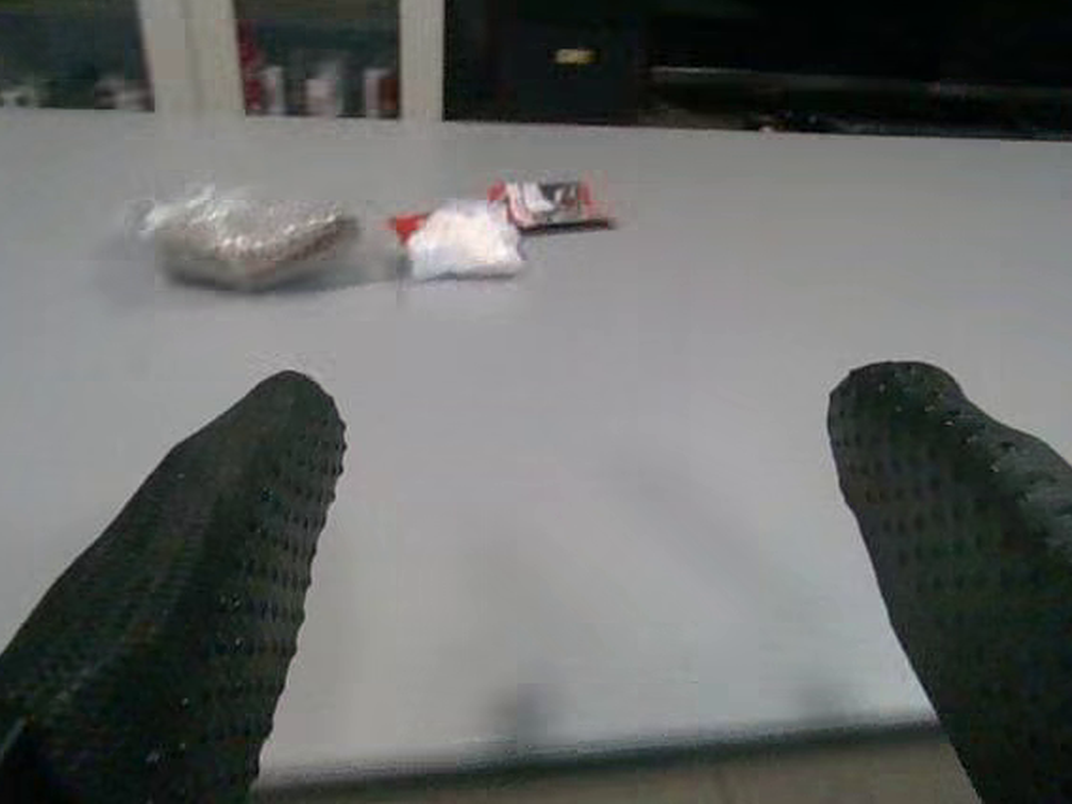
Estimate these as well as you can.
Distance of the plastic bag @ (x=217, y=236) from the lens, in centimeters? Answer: The range from the camera to the plastic bag @ (x=217, y=236) is 38.3 cm.
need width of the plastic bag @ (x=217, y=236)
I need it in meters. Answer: The physical width of the plastic bag @ (x=217, y=236) comes out to 0.051 m.
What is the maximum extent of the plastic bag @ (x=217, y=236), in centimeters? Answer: The physical length of the plastic bag @ (x=217, y=236) comes to roughly 9.8 cm.
